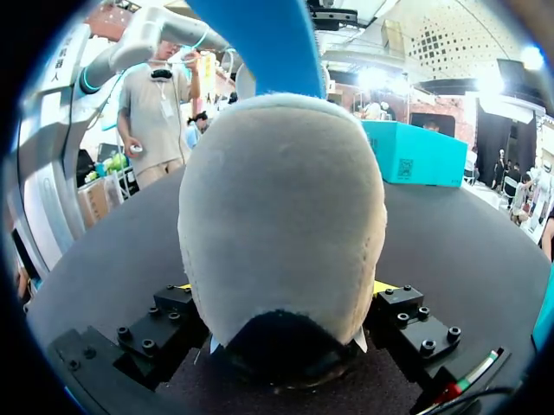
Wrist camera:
[request] i need the depth for the shoe at pixel (281, 207)
Report lengths in cm.
[reply] Depth: 4.8 centimetres.
[request] Give the 3D distance separating the shoe at pixel (281, 207) and pixel (226, 118). Report lengths in cm.
[reply] Approximately 3.2 centimetres.
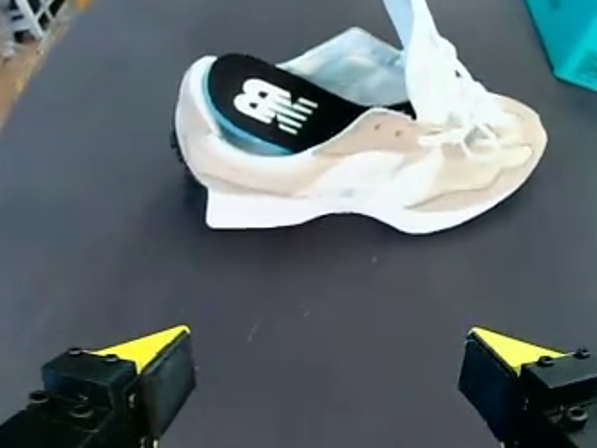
[request] i need the depth for the shoe at pixel (359, 140)
Report lengths in cm.
[reply] Depth: 19.8 centimetres.
[request] Give the 3D distance separating pixel (342, 311) and the shoe at pixel (359, 140). Report lengths in cm.
[reply] Approximately 12.7 centimetres.
